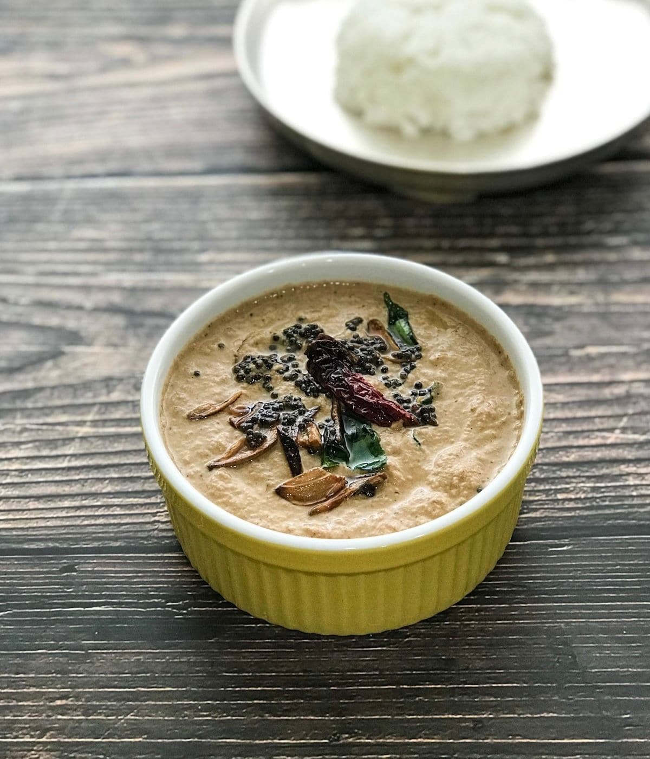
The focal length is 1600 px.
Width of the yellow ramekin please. 0.088 m
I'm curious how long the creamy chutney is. 0.087 m
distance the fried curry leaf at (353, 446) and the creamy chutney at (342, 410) 0.012 m
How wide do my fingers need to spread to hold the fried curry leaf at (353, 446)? 0.015 m
